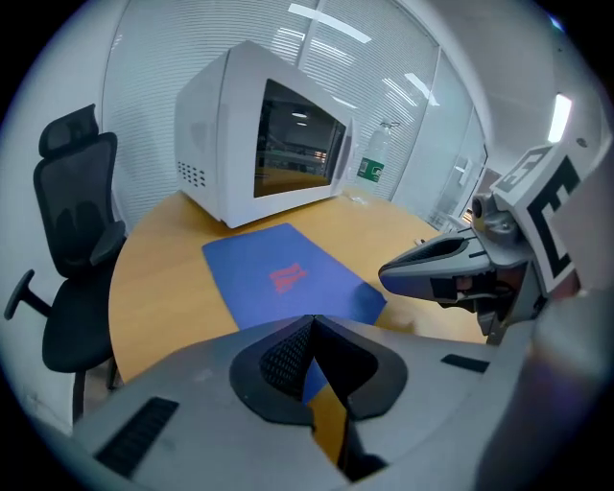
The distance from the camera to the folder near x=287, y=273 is 172 millimeters.
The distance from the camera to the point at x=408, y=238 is 359 millimeters.
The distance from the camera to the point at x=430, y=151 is 1062 millimeters.
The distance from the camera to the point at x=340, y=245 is 250 millimeters.
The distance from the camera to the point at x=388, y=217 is 469 millimeters.
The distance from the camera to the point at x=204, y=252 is 166 millimeters.
